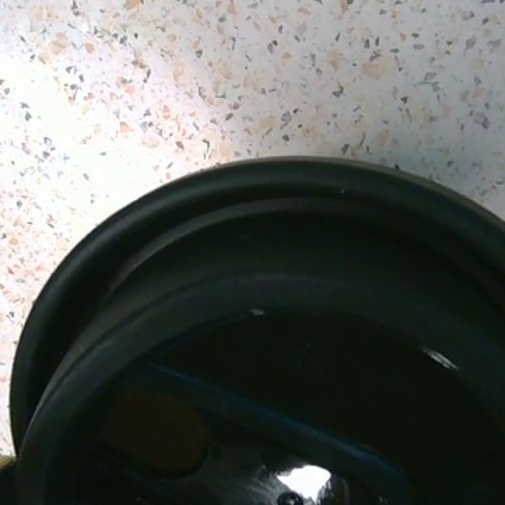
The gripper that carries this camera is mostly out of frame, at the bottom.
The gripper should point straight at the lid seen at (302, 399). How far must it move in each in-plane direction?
0.0cm to the right; 3.0cm up
